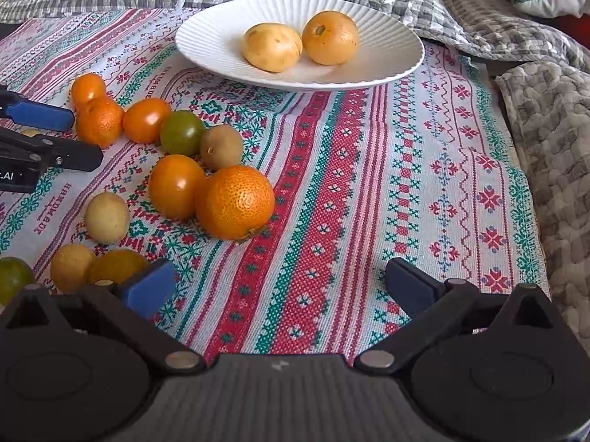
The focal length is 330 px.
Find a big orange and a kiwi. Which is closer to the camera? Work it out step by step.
Big orange: pixel (235, 201), depth ≈ 14.6 cm
Kiwi: pixel (221, 146), depth ≈ 18.8 cm
Compare the depths: 14.6 < 18.8
Closer: big orange
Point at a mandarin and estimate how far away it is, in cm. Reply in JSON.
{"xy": [99, 121], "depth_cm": 19.8}
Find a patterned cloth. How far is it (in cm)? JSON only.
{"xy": [371, 174], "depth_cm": 19.8}
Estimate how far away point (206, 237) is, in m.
0.165
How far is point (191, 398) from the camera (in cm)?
4.5
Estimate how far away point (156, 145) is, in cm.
21.8
